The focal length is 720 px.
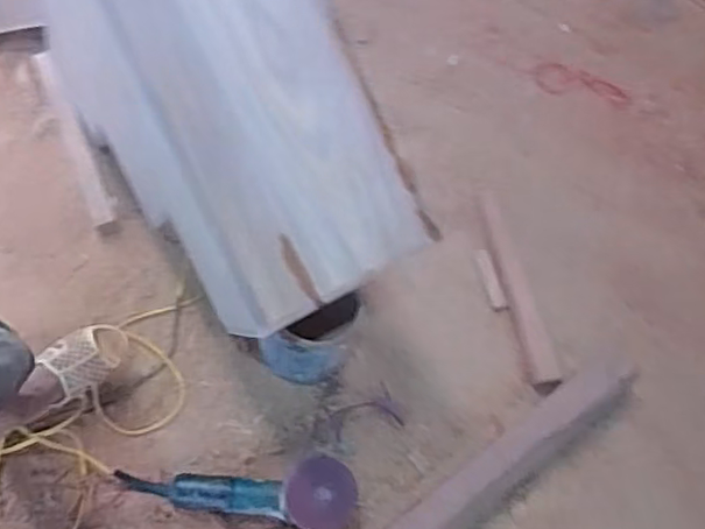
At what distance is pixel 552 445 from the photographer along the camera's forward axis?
1243 millimetres

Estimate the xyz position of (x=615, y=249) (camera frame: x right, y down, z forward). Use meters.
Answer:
(0.555, -0.031, 1.511)

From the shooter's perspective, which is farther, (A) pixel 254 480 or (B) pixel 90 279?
(B) pixel 90 279

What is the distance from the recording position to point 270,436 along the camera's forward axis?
4.070 feet

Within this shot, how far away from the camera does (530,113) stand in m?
1.629

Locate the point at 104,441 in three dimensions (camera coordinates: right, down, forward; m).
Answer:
(-0.416, 0.296, 1.203)

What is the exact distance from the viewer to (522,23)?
70.14 inches

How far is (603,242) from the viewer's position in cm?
151.8

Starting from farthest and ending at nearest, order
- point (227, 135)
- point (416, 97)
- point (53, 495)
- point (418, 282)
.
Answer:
1. point (416, 97)
2. point (418, 282)
3. point (53, 495)
4. point (227, 135)

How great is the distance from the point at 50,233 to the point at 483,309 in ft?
2.763

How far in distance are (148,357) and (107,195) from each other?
0.348 metres

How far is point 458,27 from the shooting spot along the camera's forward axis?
175.1 cm

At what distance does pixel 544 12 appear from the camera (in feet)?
5.961

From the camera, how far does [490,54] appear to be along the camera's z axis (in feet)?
5.607

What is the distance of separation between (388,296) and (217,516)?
51.5 centimetres

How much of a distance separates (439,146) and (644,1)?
791 millimetres

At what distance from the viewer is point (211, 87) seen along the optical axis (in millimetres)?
926

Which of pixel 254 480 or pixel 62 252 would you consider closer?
pixel 254 480

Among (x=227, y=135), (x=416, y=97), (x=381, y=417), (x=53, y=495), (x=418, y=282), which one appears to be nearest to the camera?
(x=227, y=135)

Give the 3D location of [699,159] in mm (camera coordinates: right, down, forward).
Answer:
(785, -238, 1620)

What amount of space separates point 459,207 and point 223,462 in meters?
0.702

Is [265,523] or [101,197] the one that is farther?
[101,197]

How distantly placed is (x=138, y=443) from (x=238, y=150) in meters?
0.575
